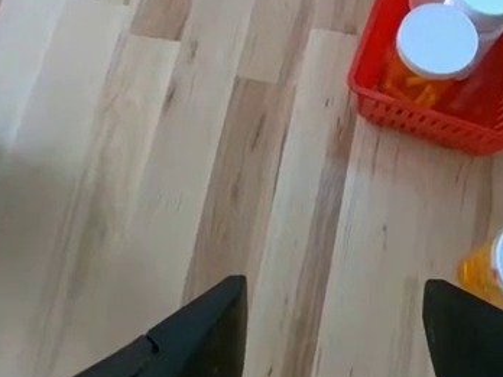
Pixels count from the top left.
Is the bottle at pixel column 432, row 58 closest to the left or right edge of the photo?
right
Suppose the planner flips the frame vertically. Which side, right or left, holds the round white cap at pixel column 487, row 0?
right
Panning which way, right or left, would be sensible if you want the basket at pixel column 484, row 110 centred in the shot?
right
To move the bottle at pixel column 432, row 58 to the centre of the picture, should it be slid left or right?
left
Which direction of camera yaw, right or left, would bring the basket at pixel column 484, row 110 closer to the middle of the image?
right
